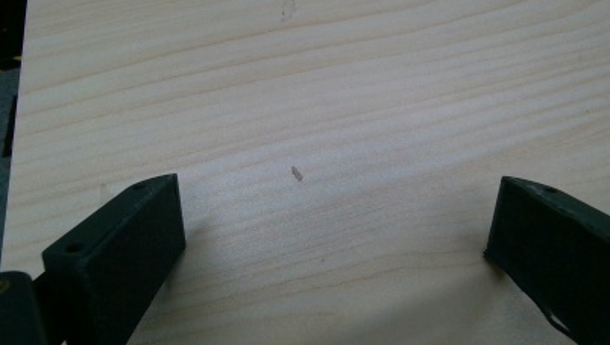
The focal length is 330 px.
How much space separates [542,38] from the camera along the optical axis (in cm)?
13.7

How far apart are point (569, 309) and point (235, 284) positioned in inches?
3.03

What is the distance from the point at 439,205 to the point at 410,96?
4.4cm

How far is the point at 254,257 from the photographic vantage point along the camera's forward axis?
97mm

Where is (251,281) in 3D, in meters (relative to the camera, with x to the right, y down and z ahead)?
(-0.015, 0.031, 0.094)

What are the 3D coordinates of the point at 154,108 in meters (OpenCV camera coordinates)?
(-0.056, -0.024, 0.121)

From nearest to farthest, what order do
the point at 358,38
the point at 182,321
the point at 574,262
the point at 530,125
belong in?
the point at 574,262, the point at 182,321, the point at 530,125, the point at 358,38

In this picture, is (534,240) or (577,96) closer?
(534,240)

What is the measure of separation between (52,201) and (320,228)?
0.087 meters

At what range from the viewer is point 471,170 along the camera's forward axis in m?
0.109

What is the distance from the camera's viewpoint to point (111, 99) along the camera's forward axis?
4.86 inches

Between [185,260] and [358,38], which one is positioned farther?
[358,38]

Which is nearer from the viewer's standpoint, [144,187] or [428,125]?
[144,187]

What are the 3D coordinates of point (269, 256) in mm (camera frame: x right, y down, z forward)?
(-10, 25, 97)

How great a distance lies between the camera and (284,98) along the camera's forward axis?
12.3 cm

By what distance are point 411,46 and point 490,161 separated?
57mm

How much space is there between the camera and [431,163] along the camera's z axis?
0.361 feet

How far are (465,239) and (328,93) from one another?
0.224ft

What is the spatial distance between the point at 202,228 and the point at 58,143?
0.208 feet

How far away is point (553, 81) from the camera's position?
126mm

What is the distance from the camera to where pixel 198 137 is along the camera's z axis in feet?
0.379

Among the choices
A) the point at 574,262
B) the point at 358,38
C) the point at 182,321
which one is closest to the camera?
the point at 574,262

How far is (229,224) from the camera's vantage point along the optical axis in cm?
10.1
